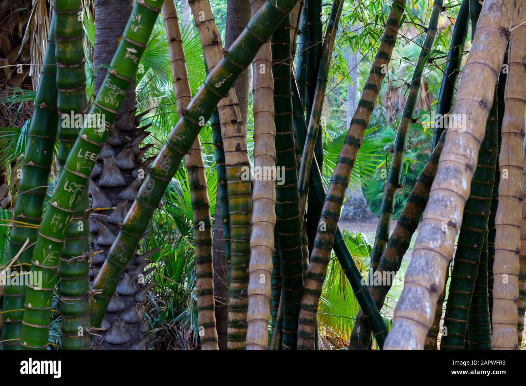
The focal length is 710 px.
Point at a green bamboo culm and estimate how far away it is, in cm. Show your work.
Pixel: (289, 186)
Opposite edges: (283, 20), (294, 349)
Size in the image = sqrt((294 - 283)^2 + (349 - 20)^2) = 329 px
Real size ≈ 127.2 cm
Depth = focal length * real size / size in the image = 710 * 127.2 / 329 = 274.5 cm
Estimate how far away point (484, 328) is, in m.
2.85
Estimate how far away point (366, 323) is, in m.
2.94
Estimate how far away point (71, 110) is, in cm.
234.3
